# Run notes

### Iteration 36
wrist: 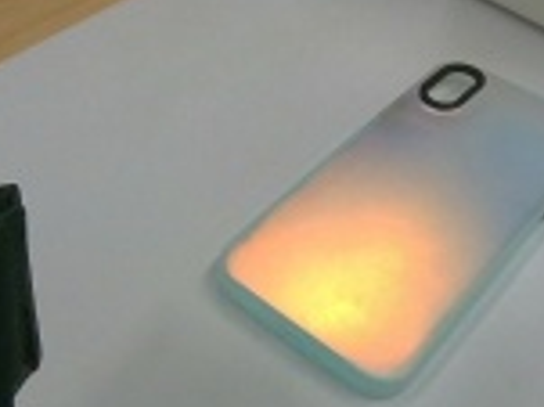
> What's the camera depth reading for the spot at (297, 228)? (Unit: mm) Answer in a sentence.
Seen from the camera, the spot at (297, 228) lies at a depth of 269 millimeters.
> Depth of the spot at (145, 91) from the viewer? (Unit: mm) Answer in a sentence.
The z-distance from the camera to the spot at (145, 91) is 320 millimeters.
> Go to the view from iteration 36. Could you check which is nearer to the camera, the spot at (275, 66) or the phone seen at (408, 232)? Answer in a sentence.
Of the spot at (275, 66) and the phone seen at (408, 232), nearest the camera position is the phone seen at (408, 232).

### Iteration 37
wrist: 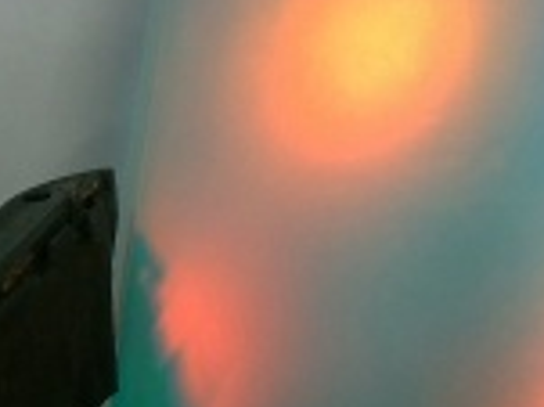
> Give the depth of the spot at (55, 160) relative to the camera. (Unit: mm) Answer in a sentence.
In this image, the depth of the spot at (55, 160) is roughly 138 millimeters.

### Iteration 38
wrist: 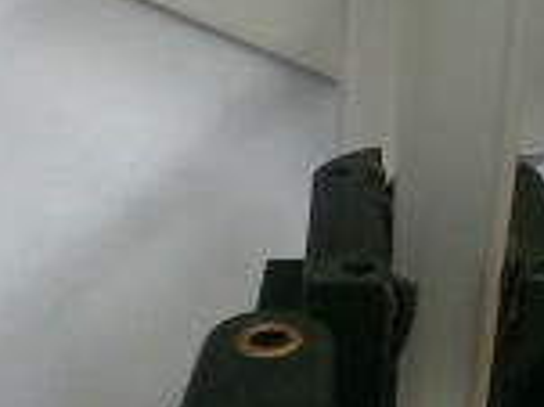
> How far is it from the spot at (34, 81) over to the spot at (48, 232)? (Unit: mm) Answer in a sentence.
A straight line from the spot at (34, 81) to the spot at (48, 232) would be 82 millimeters long.

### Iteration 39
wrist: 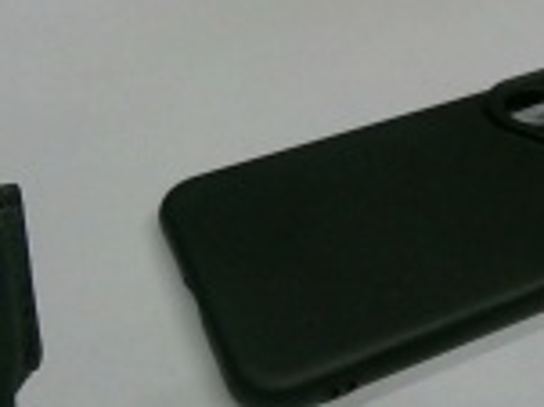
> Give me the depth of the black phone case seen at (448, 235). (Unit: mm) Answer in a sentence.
In this image, the depth of the black phone case seen at (448, 235) is roughly 196 millimeters.
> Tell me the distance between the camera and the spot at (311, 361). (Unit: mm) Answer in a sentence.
The spot at (311, 361) appears at a camera distance of 173 millimeters.
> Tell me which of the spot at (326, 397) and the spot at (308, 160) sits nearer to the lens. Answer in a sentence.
The spot at (326, 397) and the spot at (308, 160) differ in depth, and the closer of them is the spot at (326, 397).

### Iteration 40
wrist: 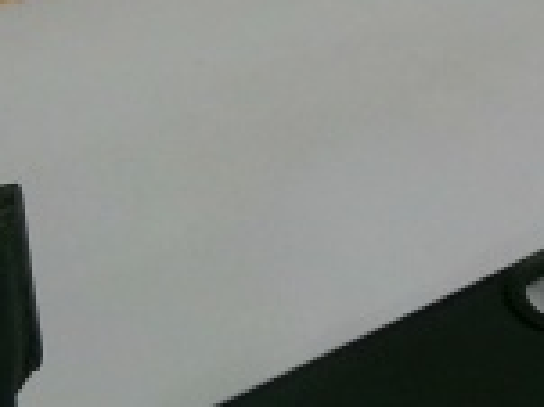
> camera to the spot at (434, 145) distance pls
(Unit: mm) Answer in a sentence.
From where the picture was taken, the spot at (434, 145) is about 275 millimeters away.
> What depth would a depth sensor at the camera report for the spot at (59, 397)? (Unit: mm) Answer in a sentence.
In camera coordinates, the spot at (59, 397) has a depth of 216 millimeters.
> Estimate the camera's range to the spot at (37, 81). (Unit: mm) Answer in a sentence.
The z-distance from the camera to the spot at (37, 81) is 316 millimeters.
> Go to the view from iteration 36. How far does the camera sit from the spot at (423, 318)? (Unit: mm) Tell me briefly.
The depth at the spot at (423, 318) is 246 millimeters.

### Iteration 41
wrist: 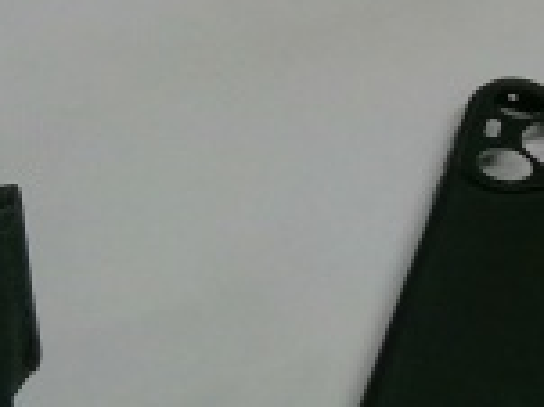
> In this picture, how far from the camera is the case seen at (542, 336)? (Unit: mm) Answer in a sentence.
The distance between the lens and the case seen at (542, 336) is 193 millimeters.
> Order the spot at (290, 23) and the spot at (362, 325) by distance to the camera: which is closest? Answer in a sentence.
Looking at the spot at (290, 23) and the spot at (362, 325), what sits nearer the lens is the spot at (362, 325).
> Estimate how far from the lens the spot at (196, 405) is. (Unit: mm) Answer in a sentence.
Looking through the camera, the spot at (196, 405) is about 192 millimeters away.
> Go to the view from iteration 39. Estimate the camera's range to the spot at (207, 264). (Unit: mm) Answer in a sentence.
The distance from the camera to the spot at (207, 264) is 195 millimeters.
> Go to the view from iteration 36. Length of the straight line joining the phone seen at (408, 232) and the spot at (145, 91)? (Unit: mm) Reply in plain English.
Straight-line distance, the phone seen at (408, 232) to the spot at (145, 91): 124 millimeters.
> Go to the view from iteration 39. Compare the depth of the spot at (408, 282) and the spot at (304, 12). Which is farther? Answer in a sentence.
Comparing the spot at (304, 12) and the spot at (408, 282), the more distant object is the spot at (304, 12).
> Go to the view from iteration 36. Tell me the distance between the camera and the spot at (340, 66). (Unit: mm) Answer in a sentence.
The z-distance from the camera to the spot at (340, 66) is 330 millimeters.
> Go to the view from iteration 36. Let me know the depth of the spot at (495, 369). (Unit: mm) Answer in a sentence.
The estimated depth of the spot at (495, 369) from the camera is 234 millimeters.
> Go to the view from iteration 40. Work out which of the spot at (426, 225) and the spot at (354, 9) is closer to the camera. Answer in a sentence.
Of the two, the spot at (426, 225) and the spot at (354, 9), the one nearest the camera is the spot at (426, 225).
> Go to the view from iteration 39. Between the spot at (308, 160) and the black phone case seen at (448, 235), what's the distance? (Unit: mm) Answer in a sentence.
In the real scene, the spot at (308, 160) and the black phone case seen at (448, 235) are separated by 46 millimeters, point to point.
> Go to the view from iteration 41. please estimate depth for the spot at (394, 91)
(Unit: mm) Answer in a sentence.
The spot at (394, 91) has a depth from the camera of 288 millimeters.
